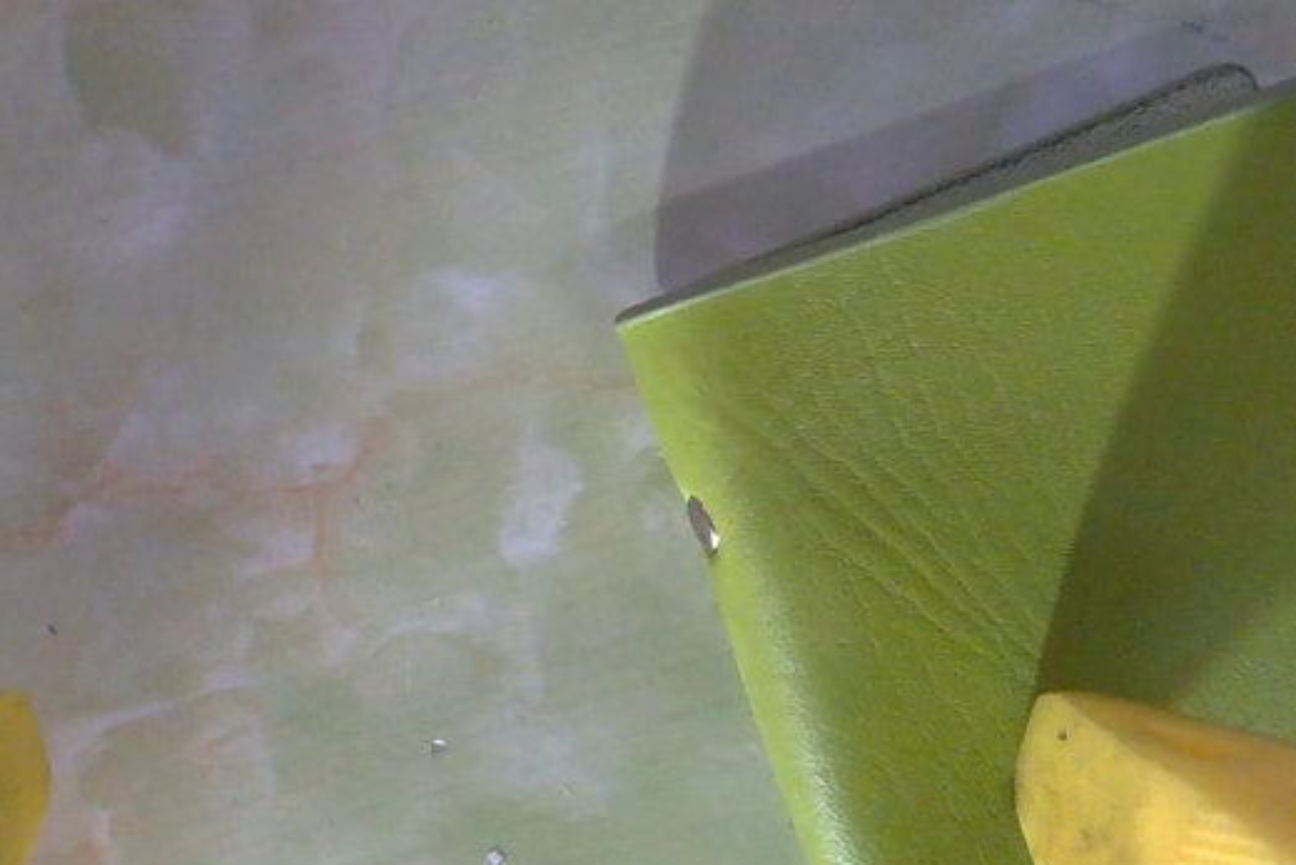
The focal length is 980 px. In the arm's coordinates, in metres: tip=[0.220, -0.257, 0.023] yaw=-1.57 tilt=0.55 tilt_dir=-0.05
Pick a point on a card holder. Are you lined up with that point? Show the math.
Card holder: pixel (943, 582)
Where the gripper would land: (524, 655)
Gap right in the image ≈ 0.038 m
Gap up in the image ≈ 0.011 m
Image right, in the arm's axes = (cos(yaw), sin(yaw)) = (cos(-1.57), sin(-1.57)) = (0.001, -1.000)
Image up, in the arm's axes = (-sin(yaw), cos(yaw)) = (1.000, 0.001)
Move = gap right * image right + gap up * image up = 0.038 * (0.001, -1.000) + 0.011 * (1.000, 0.001) = (0.011, -0.038) m
Target = tip + move = (0.220, -0.257) + (0.011, -0.038) = (0.231, -0.295) m
Distance to move = sqrt(0.011^2 + (-0.038)^2) = 0.040 m
Lined up (within 0.02 m)? 0.040 >= 0.02, so no
